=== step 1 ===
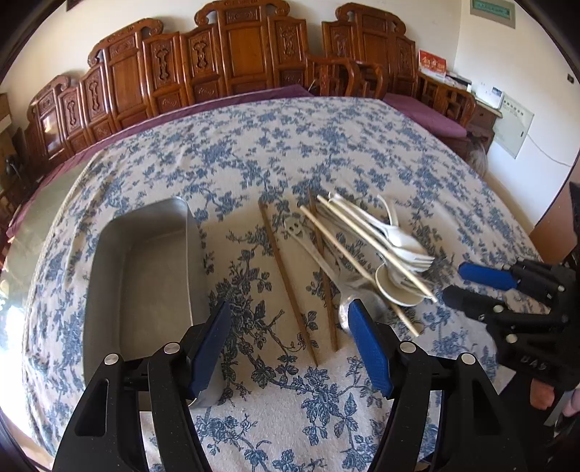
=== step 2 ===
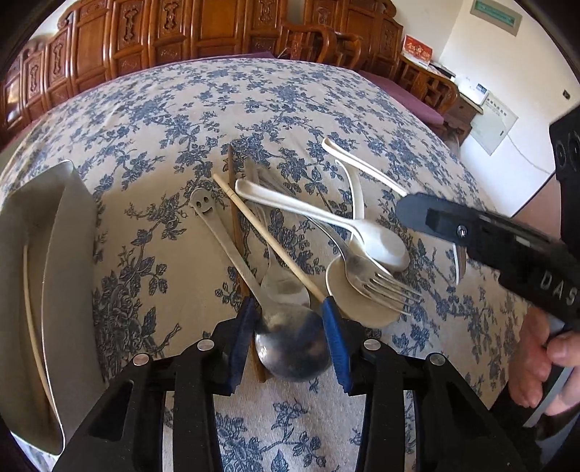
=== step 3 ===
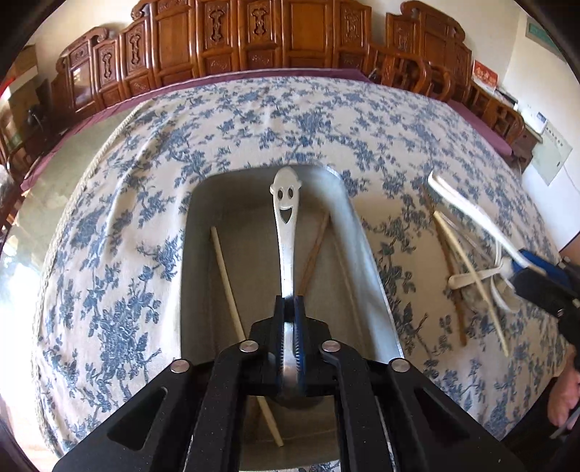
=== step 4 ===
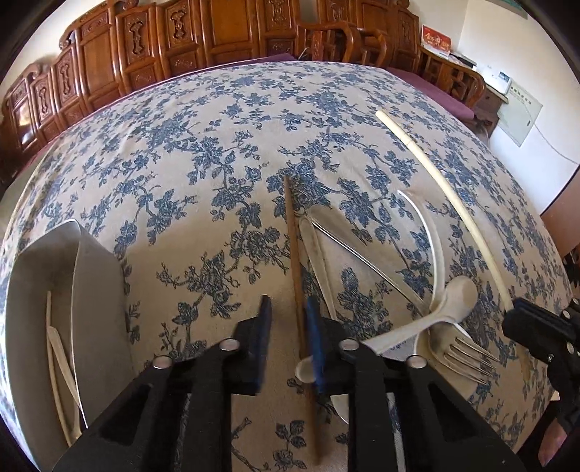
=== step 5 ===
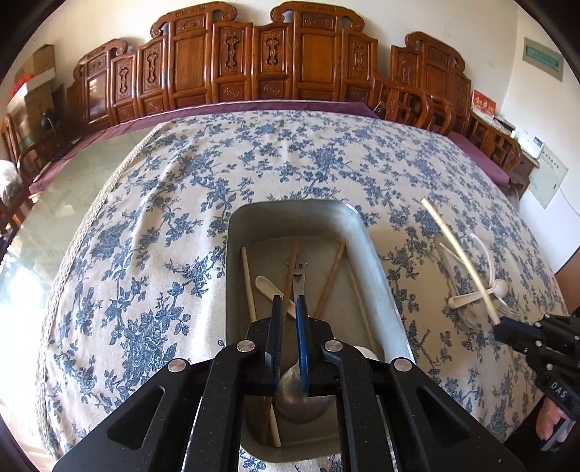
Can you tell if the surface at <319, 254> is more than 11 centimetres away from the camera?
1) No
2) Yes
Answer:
2
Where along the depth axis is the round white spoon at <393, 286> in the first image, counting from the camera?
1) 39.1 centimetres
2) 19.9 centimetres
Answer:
2
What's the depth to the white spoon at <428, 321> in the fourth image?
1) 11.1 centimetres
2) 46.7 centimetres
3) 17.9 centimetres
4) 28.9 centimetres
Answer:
1
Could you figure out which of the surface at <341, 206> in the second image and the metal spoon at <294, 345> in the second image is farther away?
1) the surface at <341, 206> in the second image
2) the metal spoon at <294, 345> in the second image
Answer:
1
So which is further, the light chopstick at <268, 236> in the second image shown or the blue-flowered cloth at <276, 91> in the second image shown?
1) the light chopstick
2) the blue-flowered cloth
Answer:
2
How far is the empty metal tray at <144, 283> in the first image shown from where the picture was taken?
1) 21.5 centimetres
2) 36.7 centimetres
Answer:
1
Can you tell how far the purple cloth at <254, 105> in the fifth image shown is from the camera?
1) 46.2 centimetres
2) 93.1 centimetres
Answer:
2
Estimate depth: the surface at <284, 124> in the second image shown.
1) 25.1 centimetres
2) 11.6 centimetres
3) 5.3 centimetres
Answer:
1
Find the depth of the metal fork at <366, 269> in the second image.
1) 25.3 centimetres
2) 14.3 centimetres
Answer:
2
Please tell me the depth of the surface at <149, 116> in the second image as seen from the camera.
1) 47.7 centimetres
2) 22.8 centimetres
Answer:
2
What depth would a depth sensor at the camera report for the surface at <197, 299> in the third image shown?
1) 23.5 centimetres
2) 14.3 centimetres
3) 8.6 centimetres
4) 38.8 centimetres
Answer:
2
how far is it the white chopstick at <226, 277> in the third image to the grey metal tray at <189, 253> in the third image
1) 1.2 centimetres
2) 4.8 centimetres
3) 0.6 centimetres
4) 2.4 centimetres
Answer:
2
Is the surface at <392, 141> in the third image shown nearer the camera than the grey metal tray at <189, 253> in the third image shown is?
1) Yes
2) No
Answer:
2
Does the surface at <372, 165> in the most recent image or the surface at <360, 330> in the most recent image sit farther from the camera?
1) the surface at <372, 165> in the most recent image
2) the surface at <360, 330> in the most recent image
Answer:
1
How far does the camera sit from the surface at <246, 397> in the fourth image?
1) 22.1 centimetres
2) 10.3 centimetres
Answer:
2
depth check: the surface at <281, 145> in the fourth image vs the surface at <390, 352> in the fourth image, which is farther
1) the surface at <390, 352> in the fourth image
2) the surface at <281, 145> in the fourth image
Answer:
2
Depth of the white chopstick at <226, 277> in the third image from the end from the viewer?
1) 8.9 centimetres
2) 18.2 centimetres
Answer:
2
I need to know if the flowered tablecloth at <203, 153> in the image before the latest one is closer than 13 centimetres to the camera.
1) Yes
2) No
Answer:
2
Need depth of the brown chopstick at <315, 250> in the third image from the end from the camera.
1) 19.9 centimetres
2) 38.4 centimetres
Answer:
1
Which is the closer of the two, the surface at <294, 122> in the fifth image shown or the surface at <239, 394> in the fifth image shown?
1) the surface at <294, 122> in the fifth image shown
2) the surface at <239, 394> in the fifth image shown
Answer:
2
